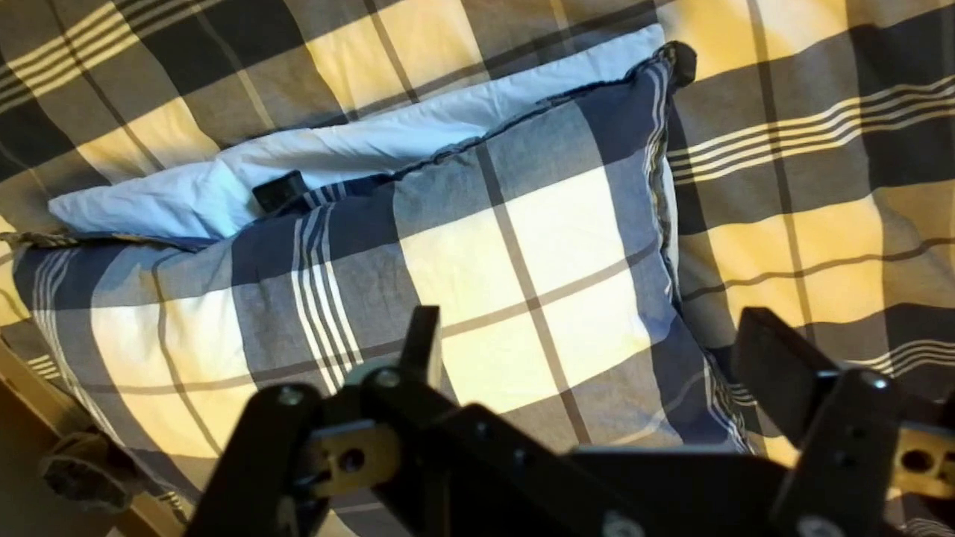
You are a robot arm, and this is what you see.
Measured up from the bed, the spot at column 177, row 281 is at 18.4 centimetres.
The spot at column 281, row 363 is 22.5 centimetres above the bed.
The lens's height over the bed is 53.4 centimetres.
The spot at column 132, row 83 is 0.0 centimetres above the bed.
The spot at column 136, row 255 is 14.3 centimetres above the bed.
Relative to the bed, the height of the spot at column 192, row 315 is 20.3 centimetres.
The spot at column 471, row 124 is 2.7 centimetres above the bed.
